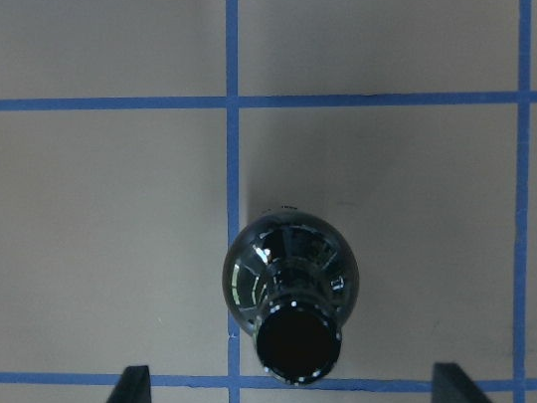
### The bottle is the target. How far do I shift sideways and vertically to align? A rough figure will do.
Right 0 cm; up 3 cm

